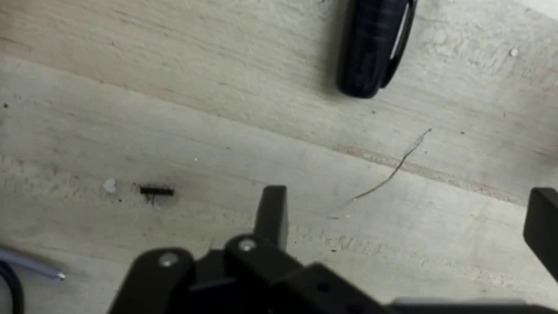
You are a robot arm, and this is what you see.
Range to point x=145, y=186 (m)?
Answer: approximately 0.217 m
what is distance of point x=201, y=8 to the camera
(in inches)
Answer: approximately 7.2 in
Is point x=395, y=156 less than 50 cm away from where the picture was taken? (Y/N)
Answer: Y
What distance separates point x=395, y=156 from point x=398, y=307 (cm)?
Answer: approximately 13.0 cm
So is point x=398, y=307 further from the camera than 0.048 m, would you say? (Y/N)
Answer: Y
